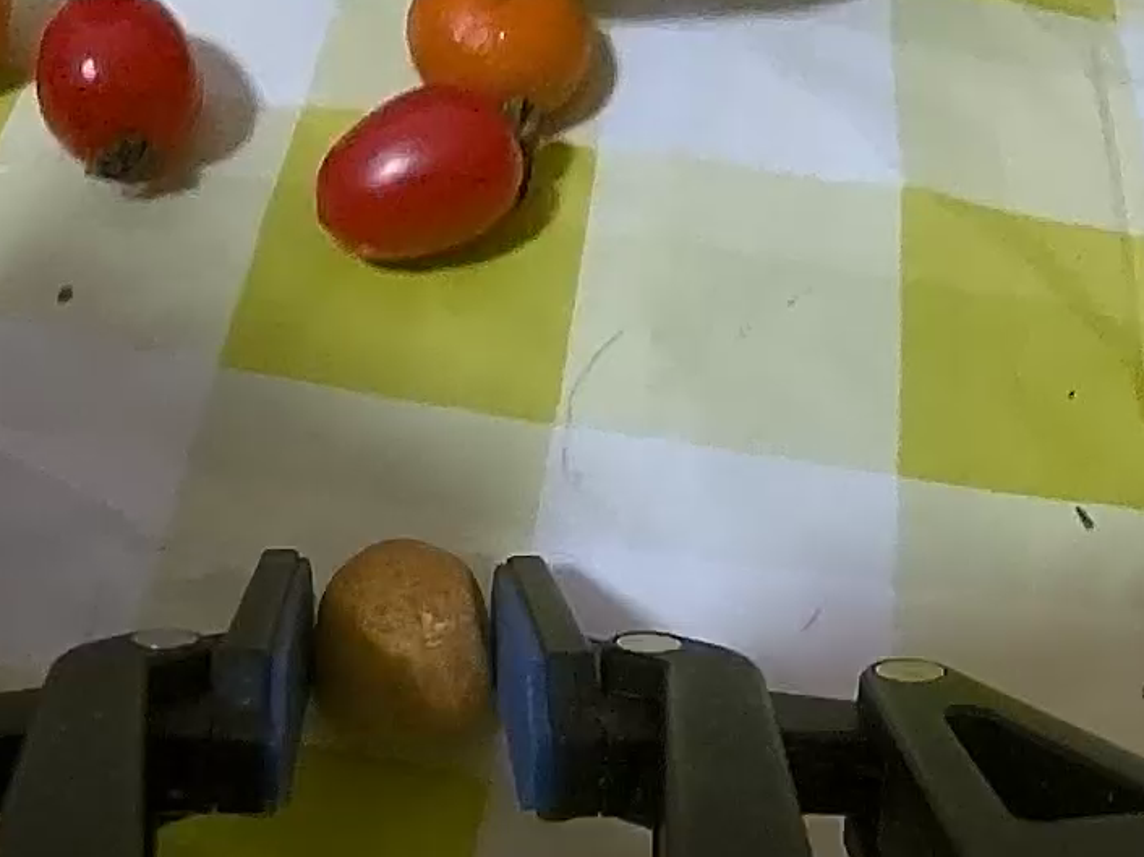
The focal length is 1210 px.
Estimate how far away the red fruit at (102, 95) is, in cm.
21.3
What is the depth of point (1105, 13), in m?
0.229
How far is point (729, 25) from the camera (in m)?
0.230
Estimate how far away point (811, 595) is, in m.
0.173
